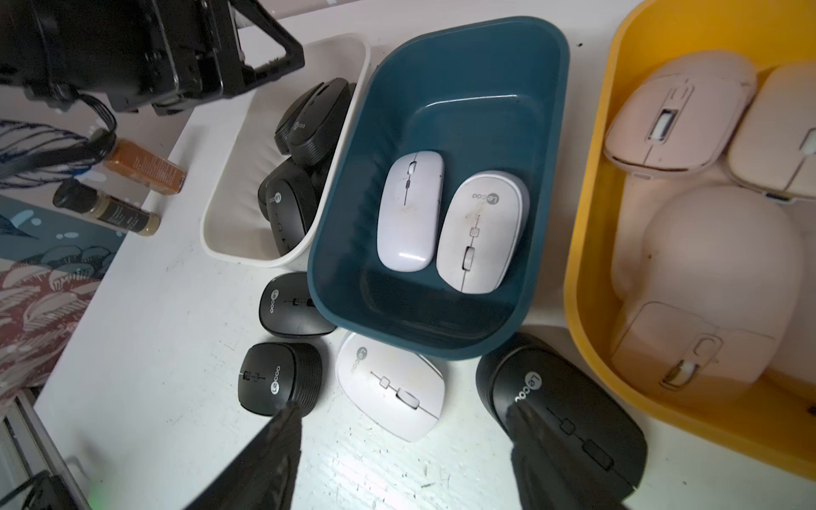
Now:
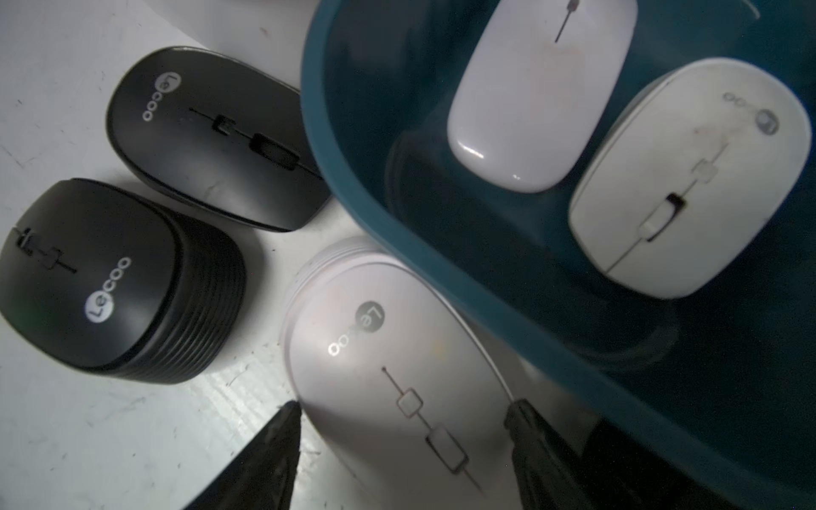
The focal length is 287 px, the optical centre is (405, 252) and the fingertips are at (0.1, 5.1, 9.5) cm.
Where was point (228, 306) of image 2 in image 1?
[317, 374]
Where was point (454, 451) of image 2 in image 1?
[411, 399]
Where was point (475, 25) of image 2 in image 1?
[376, 210]
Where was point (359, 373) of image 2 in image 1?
[363, 377]
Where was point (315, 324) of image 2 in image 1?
[344, 364]
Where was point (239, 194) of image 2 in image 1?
[309, 325]
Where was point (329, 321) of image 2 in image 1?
[348, 361]
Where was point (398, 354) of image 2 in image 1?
[375, 364]
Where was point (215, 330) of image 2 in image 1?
[314, 386]
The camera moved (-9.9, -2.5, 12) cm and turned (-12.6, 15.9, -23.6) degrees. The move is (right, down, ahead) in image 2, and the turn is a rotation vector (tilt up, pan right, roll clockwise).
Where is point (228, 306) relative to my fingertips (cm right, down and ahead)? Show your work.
Same point in image 1: (317, 374)
Lens distortion: small, but non-square pixels can throw off triangulation
Estimated depth ≈ 10.8 cm
Right of the camera = (x - centre x) × depth / focal length = (228 - 405) × 10.8 / 287 = -6.7 cm
Down from the camera = (y - centre y) × depth / focal length = (306 - 252) × 10.8 / 287 = 2.0 cm
From the fingertips = (right, down, depth) - fingertips = (-6.7, 2.0, 10.8) - (0.1, 5.1, 9.5) = (-6.8, -3.1, 1.3) cm
Between the fingers? no
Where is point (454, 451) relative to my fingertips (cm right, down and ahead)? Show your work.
Same point in image 1: (411, 399)
Lens distortion: small
With the camera's turn undone = (411, 399) rotated by (12.6, -15.9, 23.6) degrees = (288, 308)
Shift in x = 288 - 454 = -166 px
Pixels from centre = 288 - 405 = -117 px
Depth = (focal length × move right - pixels from centre × move ahead) / shift = (287 × (-9.9) - (-117) × 12) / (-166) = (-2841.3 - (-1404)) / (-166) = -1437.3 / (-166) = 8.7 cm
Right of the camera ≈ 1.5 cm
Down from the camera ≈ 5.6 cm
From the fingertips = (right, down, depth) - fingertips = (1.5, 5.6, 8.7) - (0.1, 5.1, 9.5) = (1.4, 0.5, -0.8) cm
Between the fingers? yes
